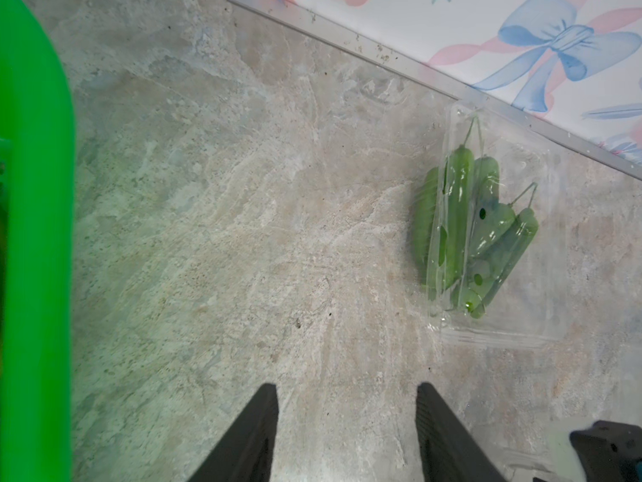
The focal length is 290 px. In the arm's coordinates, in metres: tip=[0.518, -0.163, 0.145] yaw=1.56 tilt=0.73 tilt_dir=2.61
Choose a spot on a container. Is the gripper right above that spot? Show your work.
Container: pixel (10, 114)
Going straight down, the gripper lands at: (278, 331)
Error right in the image ≈ -0.107 m
Error up in the image ≈ 0.086 m
Image right, in the arm's axes = (cos(yaw), sin(yaw)) = (cos(1.56), sin(1.56)) = (0.011, 1.000)
Image up, in the arm's axes = (-sin(yaw), cos(yaw)) = (-1.000, 0.011)
Move = error right × image right + error up × image up = -0.107 × (0.011, 1.000) + 0.086 × (-1.000, 0.011) = (-0.087, -0.106) m
Goal = tip + move = (0.518, -0.163) + (-0.087, -0.106) = (0.431, -0.269) m
Distance to move = √((-0.087)² + (-0.106)²) = 0.137 m
Lined up (within 0.02 m)? 0.137 ≥ 0.02, so no
